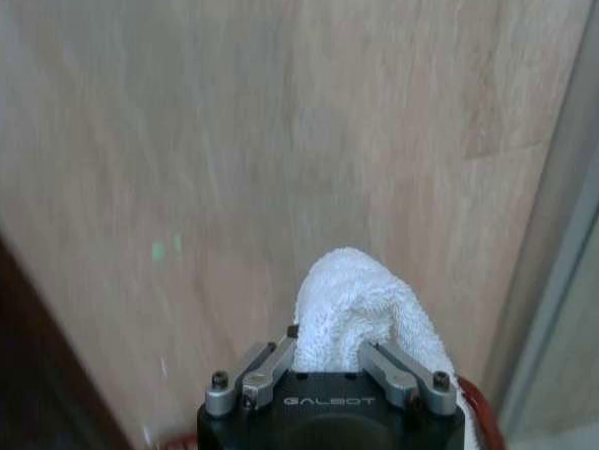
For my depth test, please say which of pixel 329,384 and pixel 360,319 is the farther object.
Answer:
pixel 360,319
How far away from the viewer does pixel 397,343 sit (centimeters)? Roughly is fine.
Answer:
17 cm
how much further back is pixel 352,229 compared to pixel 336,369
[centimeters] Roughly is fine.
Answer:
19 cm
Between pixel 336,369 and pixel 397,343, how far is it (centimeters)? Roughly is fine.
Answer:
3 cm
Tell me the distance from the viewpoint to pixel 348,330. [centimeters] Roughly is fine.
Answer:
16 cm
I'd like the distance from the camera to pixel 388,334. [centimeters] Roughly is fine.
Answer:
17 cm
